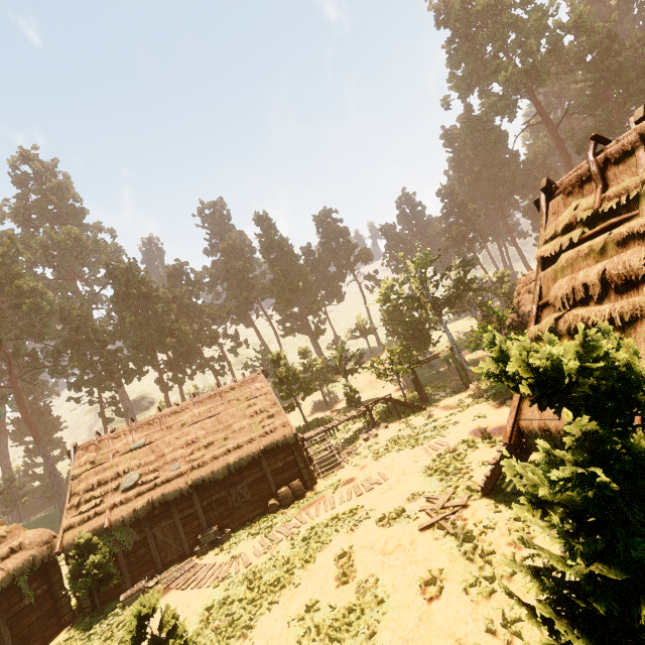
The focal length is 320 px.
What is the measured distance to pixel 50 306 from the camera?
133 feet

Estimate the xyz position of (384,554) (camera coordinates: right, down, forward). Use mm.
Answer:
(1985, 7439, 10328)

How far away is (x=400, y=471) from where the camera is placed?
1562 centimetres

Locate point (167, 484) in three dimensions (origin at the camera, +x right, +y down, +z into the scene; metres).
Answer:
(-8.39, 8.77, 17.48)

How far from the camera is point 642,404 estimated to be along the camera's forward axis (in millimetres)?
2982

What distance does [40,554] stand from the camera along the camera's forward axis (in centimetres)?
1482

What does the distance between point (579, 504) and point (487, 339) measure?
189cm

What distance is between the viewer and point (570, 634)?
2.35m

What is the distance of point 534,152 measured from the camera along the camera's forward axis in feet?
186

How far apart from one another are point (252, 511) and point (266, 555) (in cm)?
517

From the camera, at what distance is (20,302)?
37.6 m

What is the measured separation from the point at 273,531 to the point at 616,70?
63210 millimetres

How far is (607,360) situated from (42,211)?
76290 mm

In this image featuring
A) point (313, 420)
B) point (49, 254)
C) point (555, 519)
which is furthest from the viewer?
point (49, 254)

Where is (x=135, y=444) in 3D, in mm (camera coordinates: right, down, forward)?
(-11304, 7404, 19500)

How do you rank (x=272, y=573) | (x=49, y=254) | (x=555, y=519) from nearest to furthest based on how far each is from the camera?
(x=555, y=519) < (x=272, y=573) < (x=49, y=254)

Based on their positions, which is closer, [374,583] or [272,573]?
[374,583]

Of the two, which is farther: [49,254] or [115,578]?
[49,254]

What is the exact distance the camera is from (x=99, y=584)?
1501 cm

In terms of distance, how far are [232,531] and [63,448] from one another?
5616cm

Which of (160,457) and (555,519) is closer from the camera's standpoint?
(555,519)

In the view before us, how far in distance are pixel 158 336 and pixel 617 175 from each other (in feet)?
154

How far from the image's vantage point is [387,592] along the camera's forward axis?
896 centimetres
